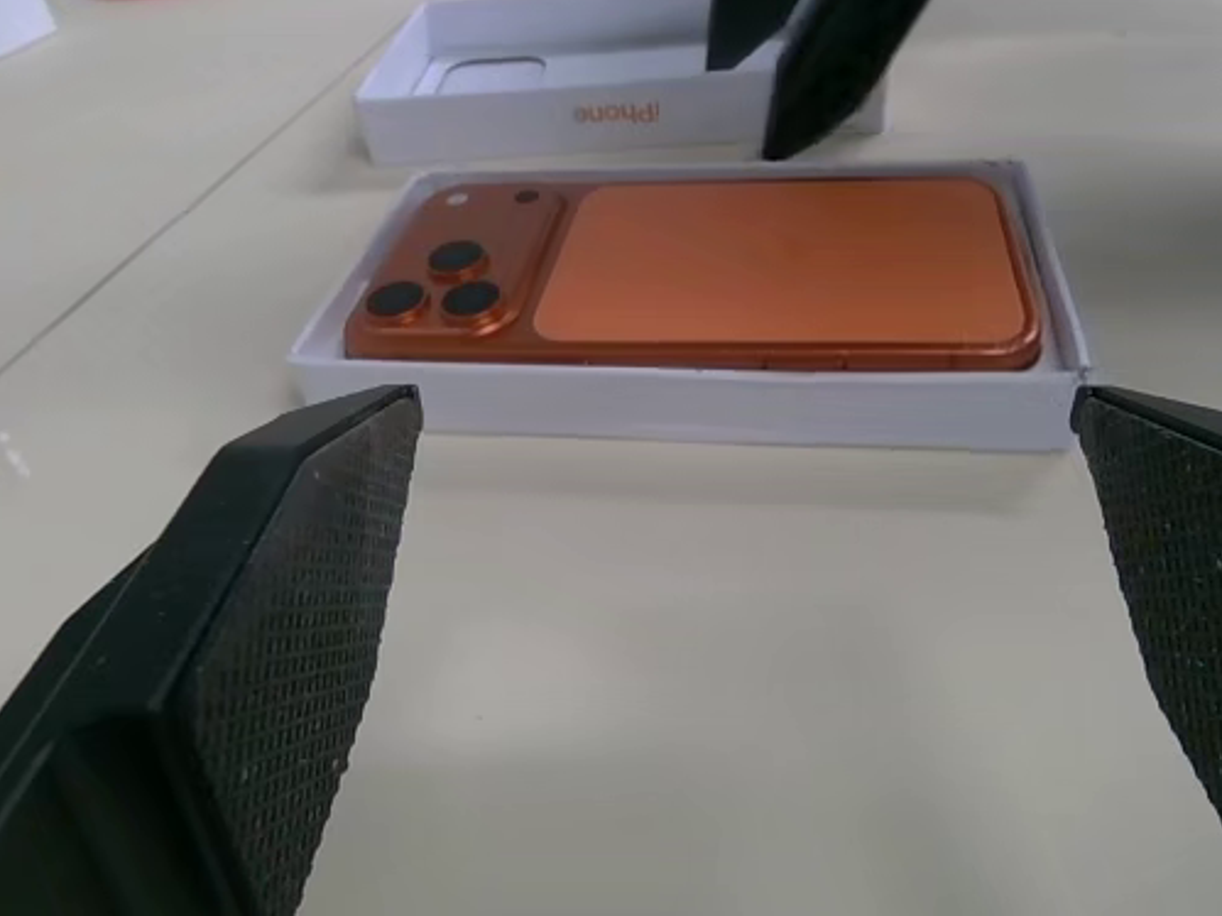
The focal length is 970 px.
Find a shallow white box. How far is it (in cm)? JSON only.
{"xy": [684, 405], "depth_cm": 20.5}
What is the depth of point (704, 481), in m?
0.201
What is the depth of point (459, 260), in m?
0.233
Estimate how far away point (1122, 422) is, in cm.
9.1
